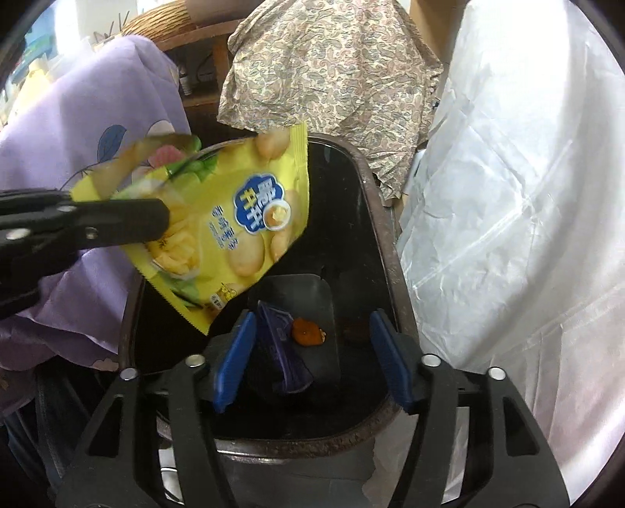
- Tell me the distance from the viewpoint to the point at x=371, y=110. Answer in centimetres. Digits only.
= 55.8
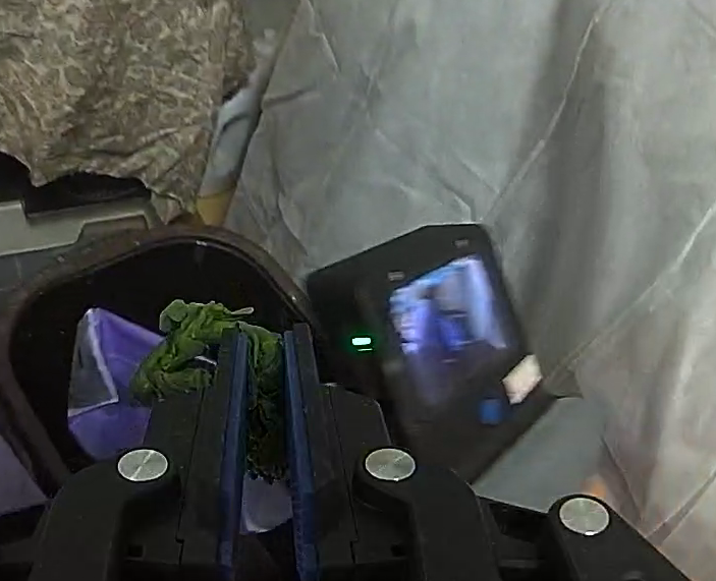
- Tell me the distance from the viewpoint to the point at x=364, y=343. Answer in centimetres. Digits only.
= 21.2
